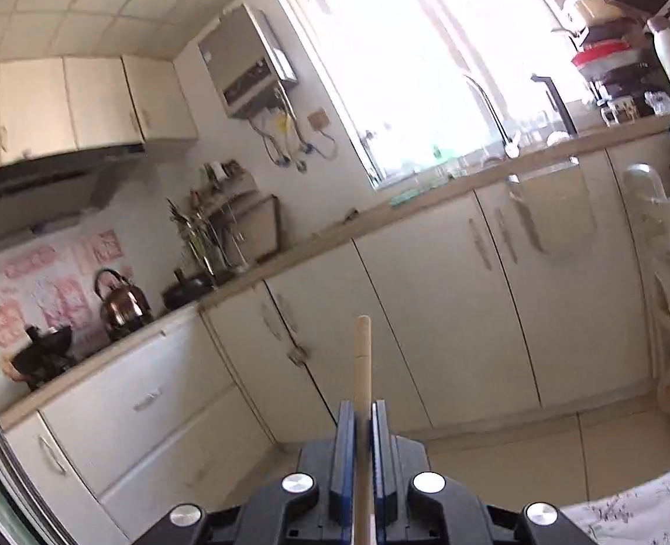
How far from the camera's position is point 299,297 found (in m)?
1.176

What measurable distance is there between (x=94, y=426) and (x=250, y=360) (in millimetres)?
669

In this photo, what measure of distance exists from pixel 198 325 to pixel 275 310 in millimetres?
379

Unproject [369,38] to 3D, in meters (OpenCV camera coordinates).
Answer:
(0.129, -1.079, 1.392)

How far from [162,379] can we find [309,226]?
948 mm

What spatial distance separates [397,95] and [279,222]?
0.804 m

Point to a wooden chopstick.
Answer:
[363, 459]

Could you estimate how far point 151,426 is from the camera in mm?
1045

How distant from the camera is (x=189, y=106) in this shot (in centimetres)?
182.9

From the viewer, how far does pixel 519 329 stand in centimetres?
87.6

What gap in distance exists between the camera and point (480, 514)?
5.9 cm

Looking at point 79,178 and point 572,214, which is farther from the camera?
point 79,178

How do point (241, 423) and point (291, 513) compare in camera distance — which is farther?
point (241, 423)

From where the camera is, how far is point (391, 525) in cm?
6.3

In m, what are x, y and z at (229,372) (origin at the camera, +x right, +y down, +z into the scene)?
(-0.446, 0.402, 1.420)

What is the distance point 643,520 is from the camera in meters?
0.174

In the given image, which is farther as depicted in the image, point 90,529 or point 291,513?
point 90,529

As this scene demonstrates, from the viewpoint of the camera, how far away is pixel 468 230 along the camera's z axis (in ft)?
2.888
